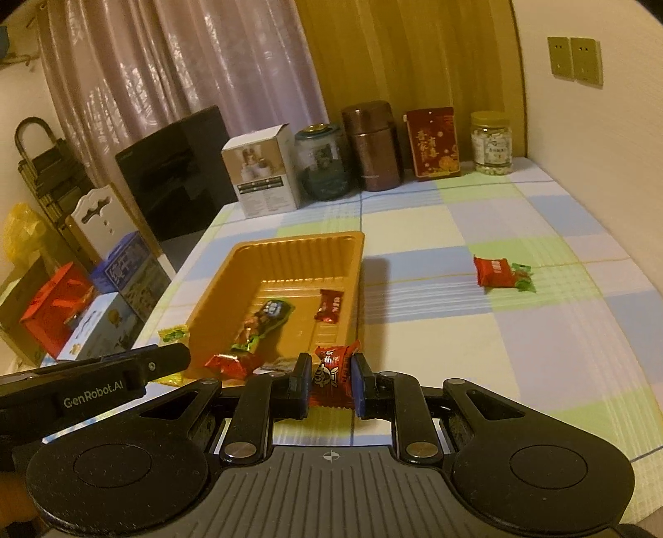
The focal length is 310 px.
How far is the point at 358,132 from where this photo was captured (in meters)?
0.595

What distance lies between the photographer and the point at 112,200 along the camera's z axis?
1228 millimetres

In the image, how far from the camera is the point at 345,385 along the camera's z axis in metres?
0.129

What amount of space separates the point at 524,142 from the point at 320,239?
2.070 ft

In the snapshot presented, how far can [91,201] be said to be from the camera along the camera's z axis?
111.1cm

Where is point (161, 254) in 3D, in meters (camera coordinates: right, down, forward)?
(-0.648, -0.123, 1.069)

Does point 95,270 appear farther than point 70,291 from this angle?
No

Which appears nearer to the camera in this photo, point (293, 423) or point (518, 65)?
point (293, 423)

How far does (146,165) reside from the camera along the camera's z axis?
0.813 m

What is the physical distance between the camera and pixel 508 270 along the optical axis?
1.195 ft

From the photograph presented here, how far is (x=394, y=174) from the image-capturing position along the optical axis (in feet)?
2.117

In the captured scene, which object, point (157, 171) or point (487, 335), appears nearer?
point (487, 335)

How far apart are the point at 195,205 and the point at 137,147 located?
285mm

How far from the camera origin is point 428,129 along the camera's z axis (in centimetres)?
56.8

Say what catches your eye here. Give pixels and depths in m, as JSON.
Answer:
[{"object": "orange plastic tray", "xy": [290, 253], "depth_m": 0.470}, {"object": "red-and-green candy", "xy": [499, 272], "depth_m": 0.356}, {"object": "red snack packet", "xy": [334, 373], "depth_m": 0.132}]

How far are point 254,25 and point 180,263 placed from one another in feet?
3.929

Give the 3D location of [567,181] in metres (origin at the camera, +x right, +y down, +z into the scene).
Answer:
(0.511, -0.225, 0.492)

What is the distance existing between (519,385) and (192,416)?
30.6 centimetres
